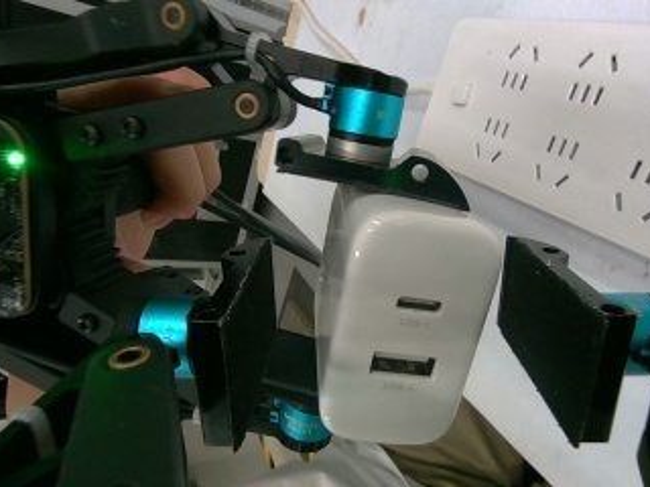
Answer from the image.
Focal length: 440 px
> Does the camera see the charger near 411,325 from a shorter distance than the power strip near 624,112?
Yes
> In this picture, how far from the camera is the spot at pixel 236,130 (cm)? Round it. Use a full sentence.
The spot at pixel 236,130 appears at a camera distance of 8 cm.
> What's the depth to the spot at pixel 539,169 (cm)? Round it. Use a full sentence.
Seen from the camera, the spot at pixel 539,169 lies at a depth of 21 cm.
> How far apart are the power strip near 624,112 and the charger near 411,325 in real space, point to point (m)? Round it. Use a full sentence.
The direct distance between the power strip near 624,112 and the charger near 411,325 works out to 0.17 m.
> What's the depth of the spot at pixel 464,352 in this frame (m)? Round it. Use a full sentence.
Along the camera's viewing axis, the spot at pixel 464,352 is 0.07 m out.
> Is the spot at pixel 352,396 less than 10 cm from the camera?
Yes
